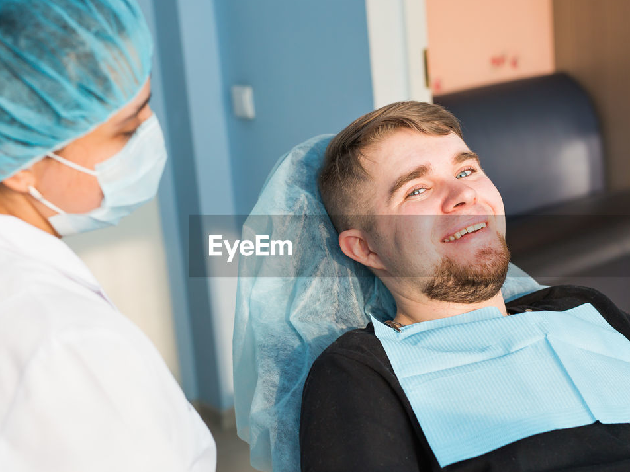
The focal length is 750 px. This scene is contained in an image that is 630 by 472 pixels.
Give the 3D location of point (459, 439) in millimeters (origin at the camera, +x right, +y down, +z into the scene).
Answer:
(216, 304, 1118)

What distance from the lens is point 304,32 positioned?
95.0 inches

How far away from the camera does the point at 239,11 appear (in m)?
2.62

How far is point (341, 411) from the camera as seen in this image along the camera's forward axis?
1.10 meters

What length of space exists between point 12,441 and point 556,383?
0.83 m

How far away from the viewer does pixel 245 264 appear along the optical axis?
1430mm

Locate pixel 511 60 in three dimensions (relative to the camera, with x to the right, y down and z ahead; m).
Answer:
(0.97, -0.87, 3.73)

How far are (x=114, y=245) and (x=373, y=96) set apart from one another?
1118 millimetres

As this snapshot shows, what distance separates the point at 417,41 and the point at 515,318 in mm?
1144

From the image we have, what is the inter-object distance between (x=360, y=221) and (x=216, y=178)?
1449 millimetres

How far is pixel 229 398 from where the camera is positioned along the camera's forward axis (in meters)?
2.88

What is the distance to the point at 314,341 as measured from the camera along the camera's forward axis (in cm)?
134

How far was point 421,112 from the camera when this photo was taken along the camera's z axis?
4.78ft

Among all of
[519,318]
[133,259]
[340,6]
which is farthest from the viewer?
[133,259]

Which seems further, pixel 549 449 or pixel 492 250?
pixel 492 250

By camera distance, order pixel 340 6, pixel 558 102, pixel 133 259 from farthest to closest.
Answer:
1. pixel 558 102
2. pixel 133 259
3. pixel 340 6

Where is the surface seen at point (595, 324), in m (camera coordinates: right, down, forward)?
(0.51, 0.16, 1.37)

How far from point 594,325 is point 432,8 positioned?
2.37 metres

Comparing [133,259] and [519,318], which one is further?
[133,259]

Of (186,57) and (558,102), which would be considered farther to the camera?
(558,102)

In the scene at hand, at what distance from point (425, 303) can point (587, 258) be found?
5.24 ft

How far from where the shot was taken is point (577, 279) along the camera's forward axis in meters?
2.71

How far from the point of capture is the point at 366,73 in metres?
2.23
